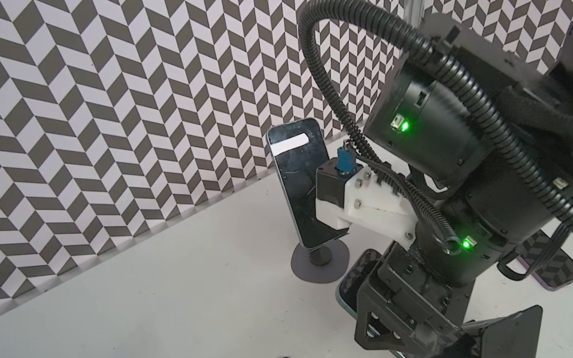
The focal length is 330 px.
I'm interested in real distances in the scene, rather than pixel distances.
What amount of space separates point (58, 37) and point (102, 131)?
108mm

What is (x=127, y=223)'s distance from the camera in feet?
1.861

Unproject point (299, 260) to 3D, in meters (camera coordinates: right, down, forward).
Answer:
(0.023, 0.113, 0.475)

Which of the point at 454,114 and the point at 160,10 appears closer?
the point at 454,114

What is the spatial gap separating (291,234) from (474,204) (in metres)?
0.360

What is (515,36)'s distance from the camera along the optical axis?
0.585 m

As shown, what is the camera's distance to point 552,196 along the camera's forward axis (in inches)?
5.42

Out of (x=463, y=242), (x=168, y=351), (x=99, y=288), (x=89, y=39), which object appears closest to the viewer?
(x=463, y=242)

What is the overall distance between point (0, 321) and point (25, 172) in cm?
17.0

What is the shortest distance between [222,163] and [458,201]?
487 millimetres

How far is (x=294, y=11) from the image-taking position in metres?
0.586

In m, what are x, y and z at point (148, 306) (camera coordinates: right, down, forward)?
(-0.170, 0.156, 0.452)

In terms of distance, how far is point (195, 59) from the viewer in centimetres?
52.6

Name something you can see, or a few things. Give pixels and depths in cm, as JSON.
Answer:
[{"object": "dark phone", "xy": [301, 183], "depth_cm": 42.0}, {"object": "round-base stand", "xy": [319, 263], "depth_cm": 46.2}]

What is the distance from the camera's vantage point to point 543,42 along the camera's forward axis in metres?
0.549

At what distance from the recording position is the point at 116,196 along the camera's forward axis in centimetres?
54.1

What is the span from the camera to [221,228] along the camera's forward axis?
1.794ft

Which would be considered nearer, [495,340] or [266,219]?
[495,340]
